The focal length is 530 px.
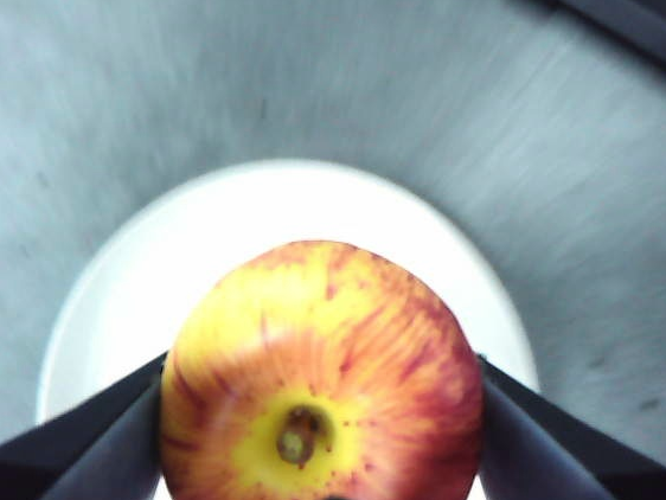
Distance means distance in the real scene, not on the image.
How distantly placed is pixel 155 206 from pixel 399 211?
108mm

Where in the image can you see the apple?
(320,392)

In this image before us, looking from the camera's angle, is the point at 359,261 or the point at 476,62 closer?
the point at 359,261

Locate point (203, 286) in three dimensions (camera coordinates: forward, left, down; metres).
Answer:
(0.251, 0.061, 0.017)

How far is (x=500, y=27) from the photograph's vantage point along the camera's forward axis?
0.257 meters

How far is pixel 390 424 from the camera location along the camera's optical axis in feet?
0.303

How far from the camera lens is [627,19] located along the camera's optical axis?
0.230m

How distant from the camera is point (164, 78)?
27.9cm

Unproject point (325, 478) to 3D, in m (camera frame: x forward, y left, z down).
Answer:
(0.093, 0.001, 0.040)

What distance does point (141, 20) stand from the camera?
0.289 meters

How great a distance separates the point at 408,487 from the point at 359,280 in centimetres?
3.7

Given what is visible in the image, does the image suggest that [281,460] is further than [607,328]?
No

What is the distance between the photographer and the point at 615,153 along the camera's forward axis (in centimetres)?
23.7

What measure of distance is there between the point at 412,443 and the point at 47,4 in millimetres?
321

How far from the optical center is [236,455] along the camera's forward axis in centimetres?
9.3

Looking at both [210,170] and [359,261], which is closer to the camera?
[359,261]

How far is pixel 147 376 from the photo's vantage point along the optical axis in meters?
0.110

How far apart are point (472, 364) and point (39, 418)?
0.667 ft

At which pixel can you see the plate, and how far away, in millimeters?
(107, 308), 244 millimeters
